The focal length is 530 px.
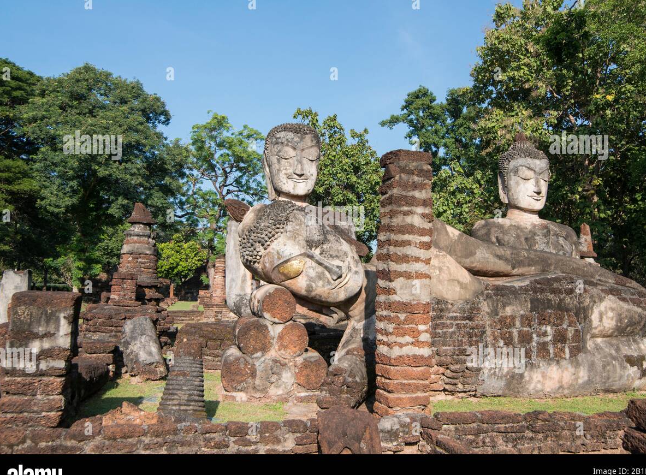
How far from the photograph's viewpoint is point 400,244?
5.83m

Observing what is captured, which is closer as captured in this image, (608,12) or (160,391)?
(160,391)

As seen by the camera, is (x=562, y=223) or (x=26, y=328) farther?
(x=562, y=223)

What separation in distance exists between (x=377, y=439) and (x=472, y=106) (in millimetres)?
22382

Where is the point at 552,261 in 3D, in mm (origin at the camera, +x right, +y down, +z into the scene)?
(3535, 366, 8029)

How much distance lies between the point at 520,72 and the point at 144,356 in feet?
40.7

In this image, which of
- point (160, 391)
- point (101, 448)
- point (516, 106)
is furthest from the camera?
point (516, 106)

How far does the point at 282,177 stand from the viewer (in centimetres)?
726

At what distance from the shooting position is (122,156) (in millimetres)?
27006

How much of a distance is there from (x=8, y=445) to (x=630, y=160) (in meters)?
15.8

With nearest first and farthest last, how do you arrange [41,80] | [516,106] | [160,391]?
[160,391] < [516,106] < [41,80]

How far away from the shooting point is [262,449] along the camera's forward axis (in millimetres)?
4759

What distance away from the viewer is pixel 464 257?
746cm

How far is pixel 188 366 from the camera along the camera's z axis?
20.0ft

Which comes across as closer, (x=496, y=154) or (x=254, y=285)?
(x=254, y=285)

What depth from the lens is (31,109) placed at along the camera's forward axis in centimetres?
2664

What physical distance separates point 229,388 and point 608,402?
5017 mm

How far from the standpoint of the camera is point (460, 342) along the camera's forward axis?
6.94 meters

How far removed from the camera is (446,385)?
6945 millimetres

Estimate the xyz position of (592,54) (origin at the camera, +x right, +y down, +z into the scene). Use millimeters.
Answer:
(7458, -5063, 14425)

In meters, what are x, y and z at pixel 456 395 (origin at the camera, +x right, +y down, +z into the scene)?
(1.77, 2.10, 6.92)

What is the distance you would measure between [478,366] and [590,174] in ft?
36.1

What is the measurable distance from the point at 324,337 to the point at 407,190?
3843mm
